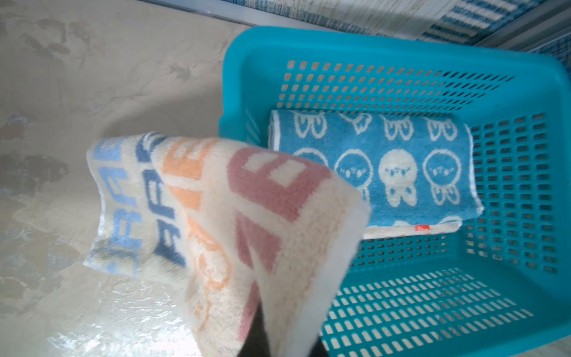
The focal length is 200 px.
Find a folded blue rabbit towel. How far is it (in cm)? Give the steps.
Pixel: (385, 167)
Edges: (373, 227), (377, 113)
Apparent size = √((377 - 373)² + (227 - 113)²) = 114 px
Actual size ≈ 12.8 cm
Distance from the camera = focal length · actual size / apparent size = 200 · 12.8 / 114 = 22.5 cm
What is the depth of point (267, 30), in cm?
14.7
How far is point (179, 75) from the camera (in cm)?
23.4
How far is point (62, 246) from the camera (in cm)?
20.5
